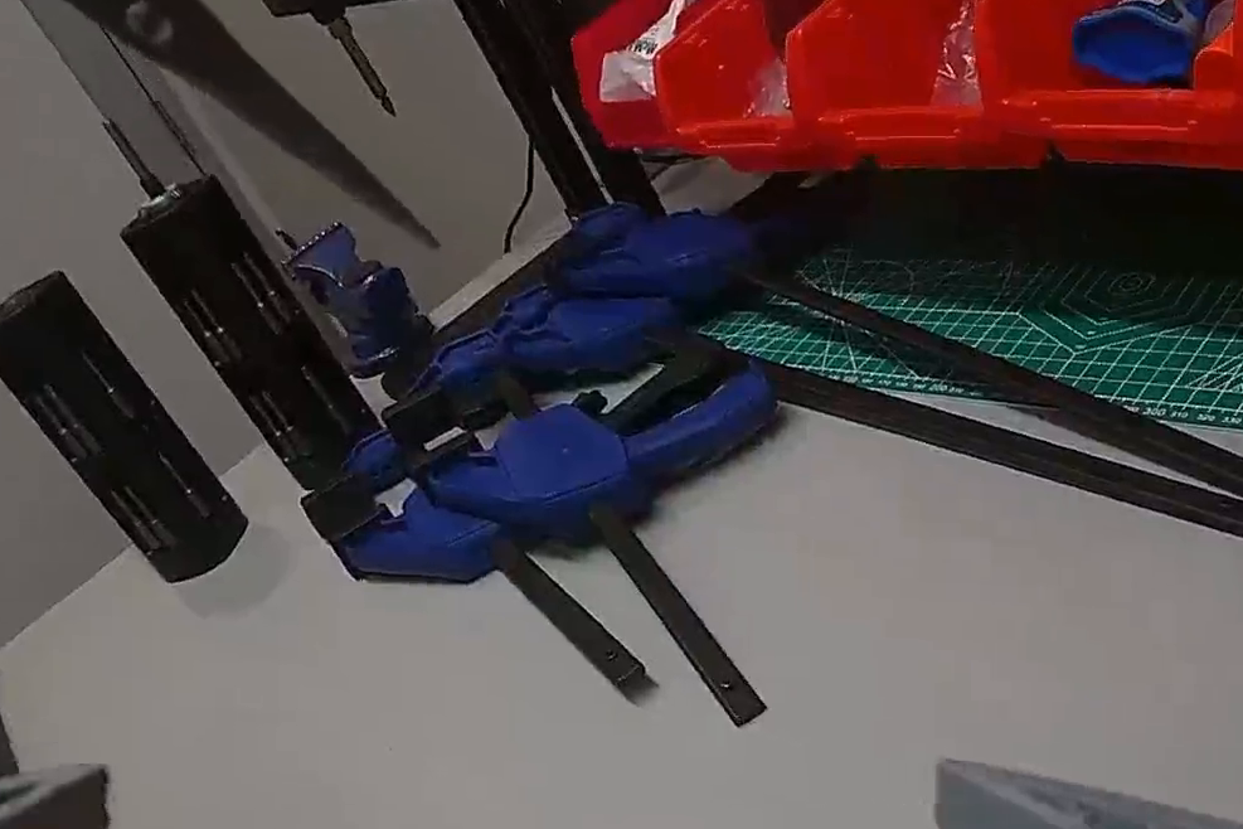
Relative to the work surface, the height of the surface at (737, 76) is 0.121 m.
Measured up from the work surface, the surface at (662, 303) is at 0.027 m.
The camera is 0.297 m above the work surface.
